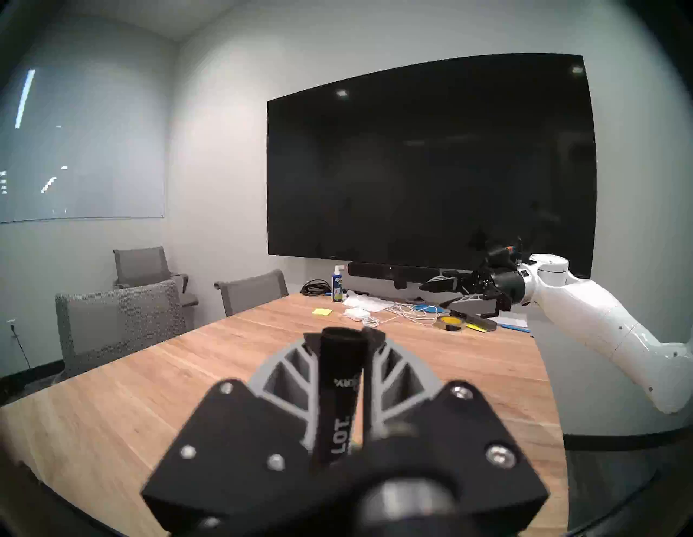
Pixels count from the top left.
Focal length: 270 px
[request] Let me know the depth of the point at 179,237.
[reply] 2.278 m.
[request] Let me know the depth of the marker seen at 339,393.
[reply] 0.098 m.
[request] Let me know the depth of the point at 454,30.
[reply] 1.113 m.
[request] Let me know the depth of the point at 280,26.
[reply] 1.558 m.
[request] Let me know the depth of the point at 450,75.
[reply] 1.063 m.
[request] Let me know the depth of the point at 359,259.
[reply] 1.371 m.
